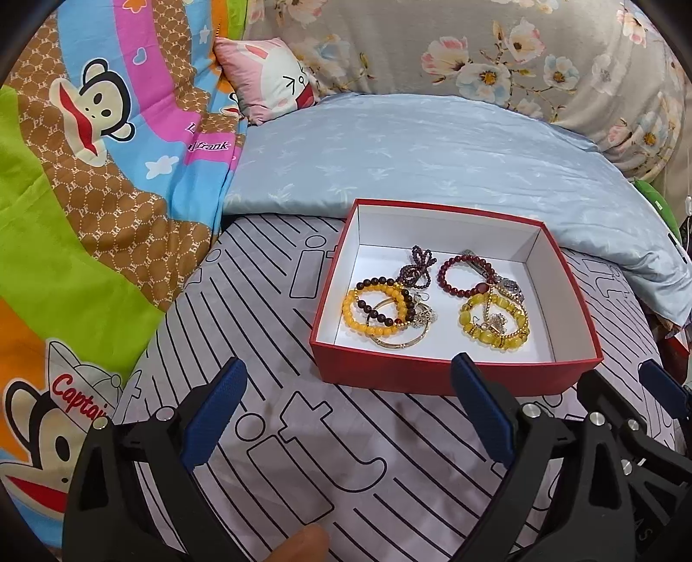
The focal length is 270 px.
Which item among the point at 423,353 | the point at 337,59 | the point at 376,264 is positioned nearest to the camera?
the point at 423,353

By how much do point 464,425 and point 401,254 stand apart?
0.201 metres

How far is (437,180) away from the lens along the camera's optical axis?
0.369m

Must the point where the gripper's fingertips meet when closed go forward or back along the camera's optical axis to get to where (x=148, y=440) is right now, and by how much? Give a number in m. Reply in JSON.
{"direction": "back", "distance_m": 0.083}

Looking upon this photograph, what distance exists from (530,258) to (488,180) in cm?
16.7

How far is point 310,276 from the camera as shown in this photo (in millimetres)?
294

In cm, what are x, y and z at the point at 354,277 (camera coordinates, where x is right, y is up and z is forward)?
(1.0, 0.4, 28.9)

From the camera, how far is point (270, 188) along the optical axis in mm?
370

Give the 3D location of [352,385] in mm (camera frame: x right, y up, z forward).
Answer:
(5, -84, 202)

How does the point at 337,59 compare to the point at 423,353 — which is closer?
the point at 423,353

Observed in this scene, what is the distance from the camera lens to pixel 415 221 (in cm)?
28.7

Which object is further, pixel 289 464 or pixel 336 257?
pixel 336 257

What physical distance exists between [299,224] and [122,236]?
0.841 ft

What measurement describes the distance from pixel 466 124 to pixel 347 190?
0.564 m

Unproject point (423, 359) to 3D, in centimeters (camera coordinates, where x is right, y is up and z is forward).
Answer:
(4.6, -4.7, 15.0)

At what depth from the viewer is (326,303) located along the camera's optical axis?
19.3 centimetres

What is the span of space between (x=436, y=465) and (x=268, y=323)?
198 millimetres

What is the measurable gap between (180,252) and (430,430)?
377 millimetres

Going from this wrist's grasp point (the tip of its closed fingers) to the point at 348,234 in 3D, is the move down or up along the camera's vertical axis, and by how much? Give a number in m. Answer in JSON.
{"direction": "up", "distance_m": 0.080}

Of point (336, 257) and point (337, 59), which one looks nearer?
point (336, 257)

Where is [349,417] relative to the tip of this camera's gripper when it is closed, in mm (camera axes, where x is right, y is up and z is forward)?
(3, -71, 57)

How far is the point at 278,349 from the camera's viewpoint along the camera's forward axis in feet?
0.760

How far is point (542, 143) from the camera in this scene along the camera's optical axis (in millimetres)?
591

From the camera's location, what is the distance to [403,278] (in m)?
0.270

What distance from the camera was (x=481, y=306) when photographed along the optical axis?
0.249m

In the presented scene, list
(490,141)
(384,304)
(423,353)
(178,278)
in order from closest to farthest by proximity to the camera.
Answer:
(423,353)
(384,304)
(178,278)
(490,141)

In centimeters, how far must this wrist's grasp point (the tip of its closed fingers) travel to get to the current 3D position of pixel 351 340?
10.6
